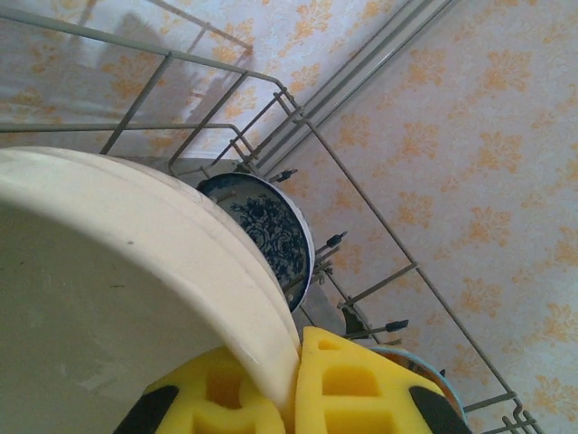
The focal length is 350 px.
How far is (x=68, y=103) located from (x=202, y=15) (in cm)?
13.1

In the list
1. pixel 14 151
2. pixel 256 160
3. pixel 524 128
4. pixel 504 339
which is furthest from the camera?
pixel 256 160

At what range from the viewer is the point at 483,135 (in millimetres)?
436

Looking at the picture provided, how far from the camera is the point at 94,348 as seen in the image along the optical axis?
0.113 metres

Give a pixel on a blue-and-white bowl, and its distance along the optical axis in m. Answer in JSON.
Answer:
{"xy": [267, 226], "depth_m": 0.266}

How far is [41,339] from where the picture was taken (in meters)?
0.107

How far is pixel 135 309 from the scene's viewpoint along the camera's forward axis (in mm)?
106

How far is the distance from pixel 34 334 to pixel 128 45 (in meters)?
0.227

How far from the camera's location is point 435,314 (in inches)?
19.24

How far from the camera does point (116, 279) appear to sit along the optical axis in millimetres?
102

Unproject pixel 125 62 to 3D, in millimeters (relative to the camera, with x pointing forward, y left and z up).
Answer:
(284, 136, 122)

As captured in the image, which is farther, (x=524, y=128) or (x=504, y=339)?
(x=504, y=339)

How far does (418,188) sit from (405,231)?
0.062 meters

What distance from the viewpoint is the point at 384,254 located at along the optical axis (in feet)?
1.691

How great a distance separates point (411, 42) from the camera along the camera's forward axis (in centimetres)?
45.9

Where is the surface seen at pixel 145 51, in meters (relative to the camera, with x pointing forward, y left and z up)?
(0.283, 0.119, 0.131)

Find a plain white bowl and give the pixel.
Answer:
(136,271)

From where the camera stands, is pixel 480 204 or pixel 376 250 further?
pixel 376 250
